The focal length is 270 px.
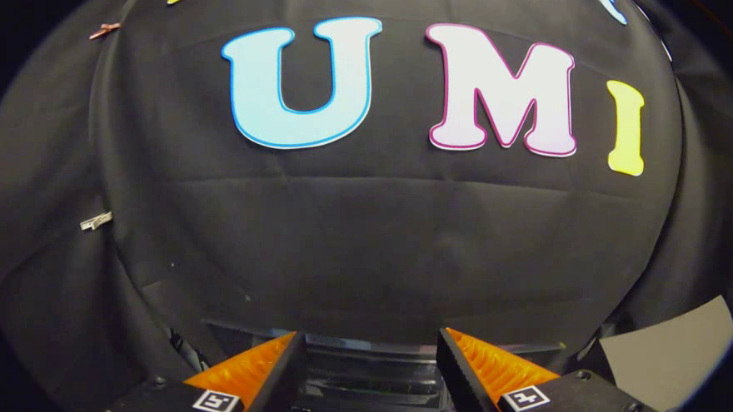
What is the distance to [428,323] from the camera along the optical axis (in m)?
0.645

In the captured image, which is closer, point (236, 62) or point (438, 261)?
point (236, 62)

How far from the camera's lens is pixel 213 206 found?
544 mm

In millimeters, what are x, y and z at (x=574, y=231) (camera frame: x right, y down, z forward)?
(531, 64, 550)

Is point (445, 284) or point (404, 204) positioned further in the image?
point (445, 284)

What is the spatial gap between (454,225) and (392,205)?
0.144 meters

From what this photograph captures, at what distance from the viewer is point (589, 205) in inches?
20.63

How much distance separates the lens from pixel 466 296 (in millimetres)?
615

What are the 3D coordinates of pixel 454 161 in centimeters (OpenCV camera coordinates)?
(17.2, -10.2, 51.5)

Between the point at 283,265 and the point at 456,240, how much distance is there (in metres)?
0.392

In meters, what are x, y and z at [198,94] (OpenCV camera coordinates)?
(-0.360, -0.283, 0.460)

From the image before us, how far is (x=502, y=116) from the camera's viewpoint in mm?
478

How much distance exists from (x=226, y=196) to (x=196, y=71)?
0.338 m

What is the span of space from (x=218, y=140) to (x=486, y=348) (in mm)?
586

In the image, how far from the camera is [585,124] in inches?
18.18

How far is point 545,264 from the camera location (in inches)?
22.92

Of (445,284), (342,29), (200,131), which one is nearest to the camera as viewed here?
(342,29)

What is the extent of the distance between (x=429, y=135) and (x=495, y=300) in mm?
502

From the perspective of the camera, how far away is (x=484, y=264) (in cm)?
58.6

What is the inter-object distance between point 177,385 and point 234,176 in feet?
1.736

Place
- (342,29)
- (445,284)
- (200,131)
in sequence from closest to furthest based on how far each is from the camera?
(342,29), (200,131), (445,284)

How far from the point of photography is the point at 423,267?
0.590 m
